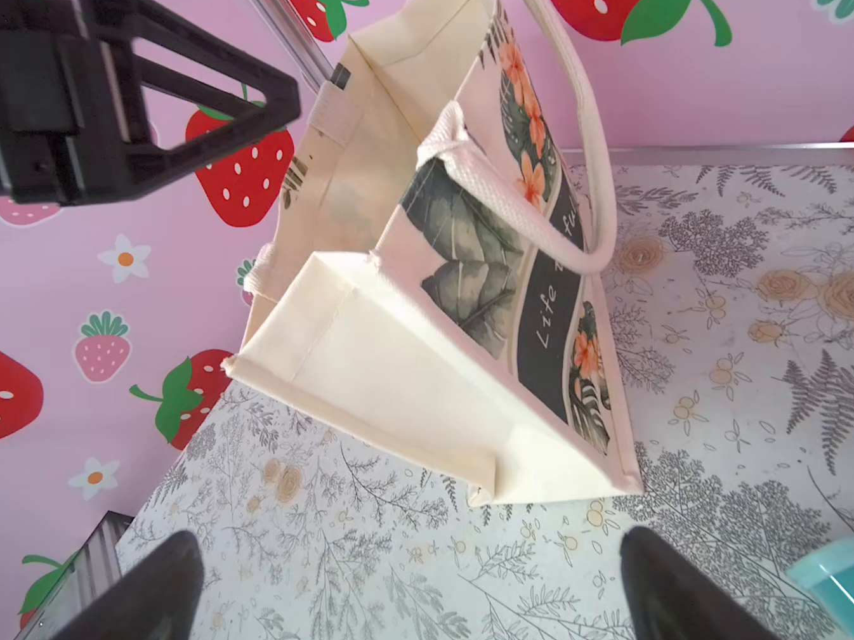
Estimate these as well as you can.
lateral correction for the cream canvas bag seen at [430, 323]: right: 0.008 m
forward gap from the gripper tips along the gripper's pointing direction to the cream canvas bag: 0.095 m
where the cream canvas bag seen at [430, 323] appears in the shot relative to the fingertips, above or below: above
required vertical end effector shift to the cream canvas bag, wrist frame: up: 0.005 m
